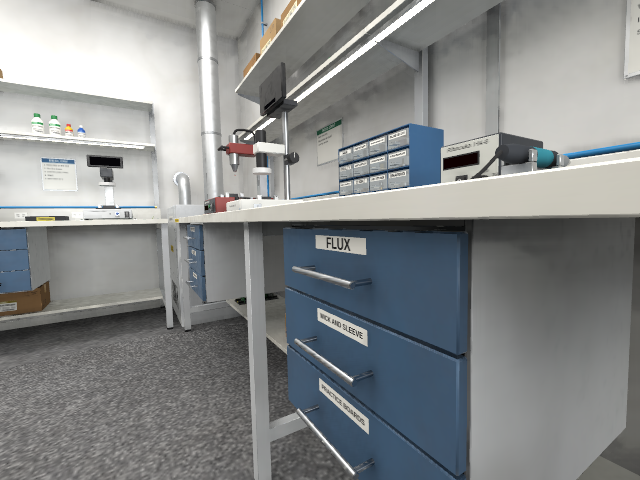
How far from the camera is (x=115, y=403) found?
4.353ft

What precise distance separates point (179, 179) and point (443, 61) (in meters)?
2.315

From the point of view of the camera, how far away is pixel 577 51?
776mm

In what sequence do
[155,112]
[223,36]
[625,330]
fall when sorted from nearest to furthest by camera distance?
[625,330] → [155,112] → [223,36]

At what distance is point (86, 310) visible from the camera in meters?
2.553

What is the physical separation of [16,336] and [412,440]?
291.7 cm

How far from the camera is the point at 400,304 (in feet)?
1.155

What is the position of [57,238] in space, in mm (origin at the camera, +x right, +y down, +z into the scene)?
(-2078, -12, 2437)

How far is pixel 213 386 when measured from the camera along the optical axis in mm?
1444

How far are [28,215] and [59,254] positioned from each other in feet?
1.150

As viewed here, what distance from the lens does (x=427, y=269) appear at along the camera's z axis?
1.038 ft

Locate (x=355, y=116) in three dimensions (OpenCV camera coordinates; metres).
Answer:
(0.179, -0.621, 1.549)

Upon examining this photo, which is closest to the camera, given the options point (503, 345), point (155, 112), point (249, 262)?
point (503, 345)

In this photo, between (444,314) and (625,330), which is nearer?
(444,314)

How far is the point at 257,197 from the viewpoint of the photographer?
46.79 inches

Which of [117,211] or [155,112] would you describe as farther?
[155,112]

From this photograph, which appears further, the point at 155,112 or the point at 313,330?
the point at 155,112

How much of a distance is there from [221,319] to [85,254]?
127.0 centimetres

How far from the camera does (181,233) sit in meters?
2.122

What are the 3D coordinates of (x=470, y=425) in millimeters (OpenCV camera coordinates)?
(149, 184, 305)

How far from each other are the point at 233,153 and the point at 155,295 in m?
1.589

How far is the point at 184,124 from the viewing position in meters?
2.869

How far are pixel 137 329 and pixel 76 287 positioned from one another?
756 mm
